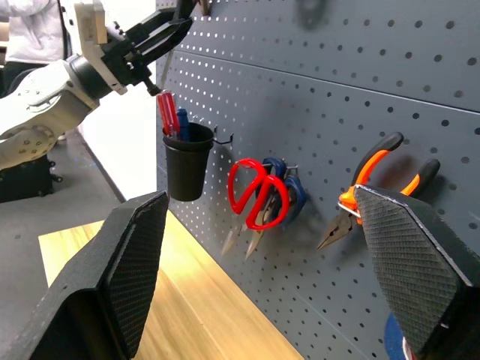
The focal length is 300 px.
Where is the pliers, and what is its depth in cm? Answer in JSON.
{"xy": [414, 189], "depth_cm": 26.6}
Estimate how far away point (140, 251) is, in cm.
7.6
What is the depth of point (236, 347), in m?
0.45
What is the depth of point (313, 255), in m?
0.41
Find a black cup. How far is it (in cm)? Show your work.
Position in the image: (187, 157)
Edges: (166, 162), (207, 162)
Span in pixels = 207 - 166 = 41 px
Physical span ≈ 6.7 cm
Distance from the camera = focal length × physical span / span in pixels = 300 × 6.7 / 41 = 49.0 cm
